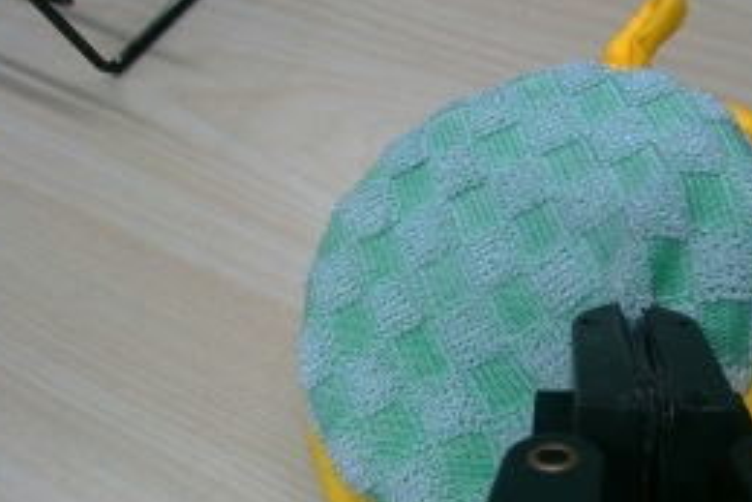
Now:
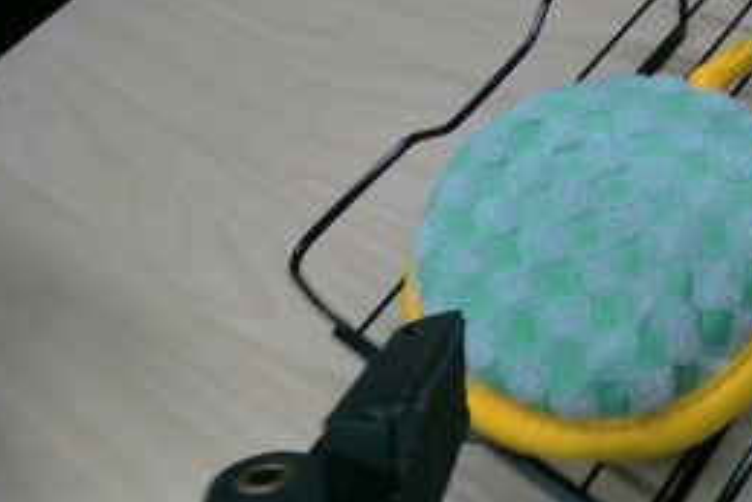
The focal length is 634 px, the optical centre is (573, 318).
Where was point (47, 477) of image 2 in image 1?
out of view
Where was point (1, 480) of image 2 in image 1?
out of view
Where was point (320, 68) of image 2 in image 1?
out of view
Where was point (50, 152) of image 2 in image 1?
out of view
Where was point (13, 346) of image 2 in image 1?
out of view
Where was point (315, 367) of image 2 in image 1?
out of view
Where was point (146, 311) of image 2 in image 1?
out of view
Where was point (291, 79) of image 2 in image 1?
out of view
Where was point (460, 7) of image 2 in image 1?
out of view
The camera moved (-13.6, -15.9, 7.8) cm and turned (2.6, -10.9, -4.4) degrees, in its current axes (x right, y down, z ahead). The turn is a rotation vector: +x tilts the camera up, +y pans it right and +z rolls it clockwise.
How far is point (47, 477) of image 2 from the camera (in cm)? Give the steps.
Same point in image 1: out of view, so can't triangulate
Depth ~ 23.9 cm
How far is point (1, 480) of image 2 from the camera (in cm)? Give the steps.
Same point in image 1: out of view, so can't triangulate
Depth ~ 24.3 cm
